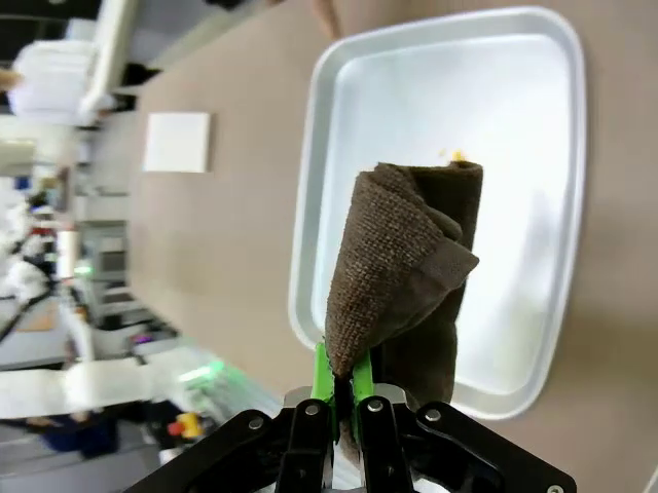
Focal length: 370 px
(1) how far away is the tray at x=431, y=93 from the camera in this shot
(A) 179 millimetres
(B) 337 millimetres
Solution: (B) 337 millimetres
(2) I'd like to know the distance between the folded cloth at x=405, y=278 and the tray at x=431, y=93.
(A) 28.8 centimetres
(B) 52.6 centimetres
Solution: (A) 28.8 centimetres
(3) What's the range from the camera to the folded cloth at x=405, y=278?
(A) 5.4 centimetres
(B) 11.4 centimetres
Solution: (B) 11.4 centimetres
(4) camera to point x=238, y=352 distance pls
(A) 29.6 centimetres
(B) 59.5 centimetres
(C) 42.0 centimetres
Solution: (B) 59.5 centimetres
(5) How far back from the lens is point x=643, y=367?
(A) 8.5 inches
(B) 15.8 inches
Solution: (A) 8.5 inches
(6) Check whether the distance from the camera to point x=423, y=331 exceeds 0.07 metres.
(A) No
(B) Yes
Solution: (B) Yes
